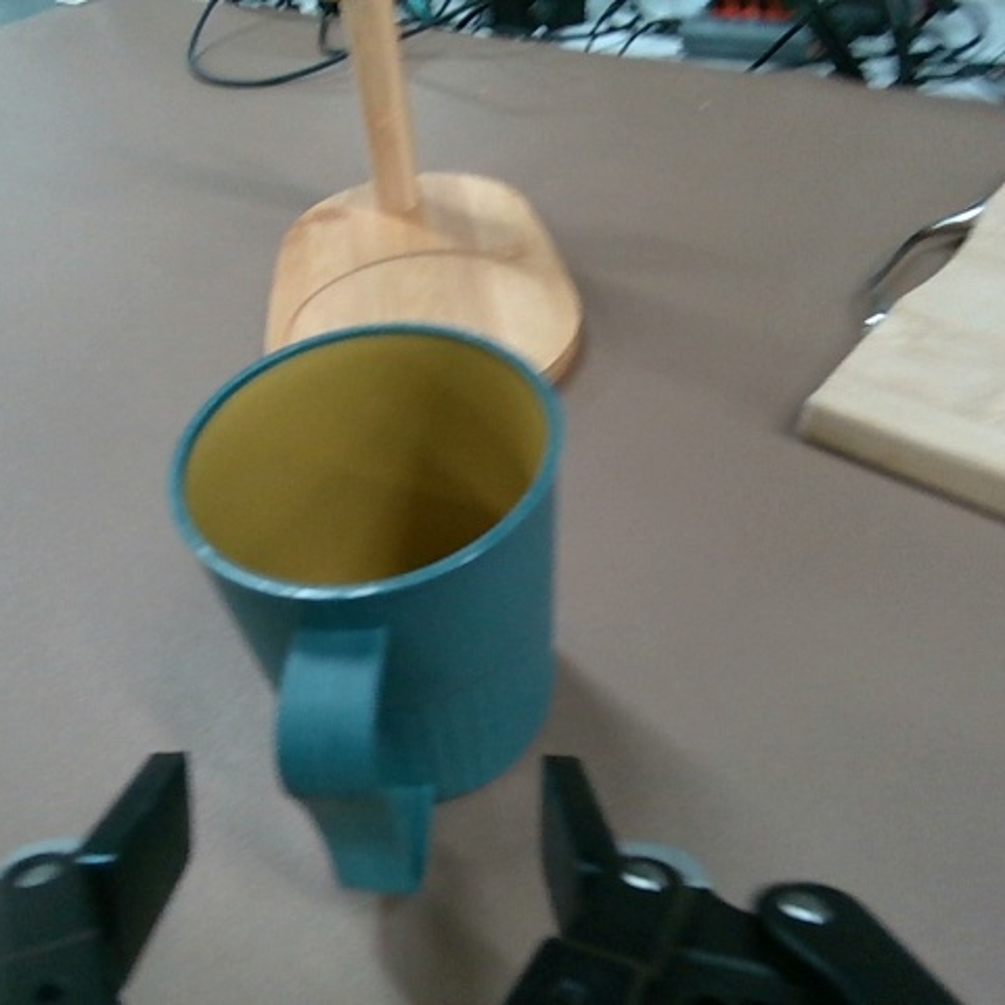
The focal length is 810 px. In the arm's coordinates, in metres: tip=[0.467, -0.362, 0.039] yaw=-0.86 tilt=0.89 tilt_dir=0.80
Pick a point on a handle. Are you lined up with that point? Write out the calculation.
Handle: at (356, 765)
Where the gripper would land if lowered vertically: (364, 818)
Gap right in the image ~ 0.005 m
Gap up in the image ~ -0.005 m, after correcting for the viewing angle (in raw pixels, the point is above the landing spot)
Image right, in the arm's axes = (cos(yaw), sin(yaw)) = (cos(-0.86), sin(-0.86)) = (0.652, -0.758)
Image up, in the arm's axes = (-sin(yaw), cos(yaw)) = (0.758, 0.652)
Move = gap right * image right + gap up * image up = 0.005 * (0.652, -0.758) + (-0.005) * (0.758, 0.652) = (-0.001, -0.007) m
Goal = tip + move = (0.467, -0.362) + (-0.001, -0.007) = (0.466, -0.369) m
Length of the move = sqrt((-0.001)**2 + (-0.007)**2) = 0.007 m
Lined up (within 0.02 m)? 0.007 < 0.02, so yes
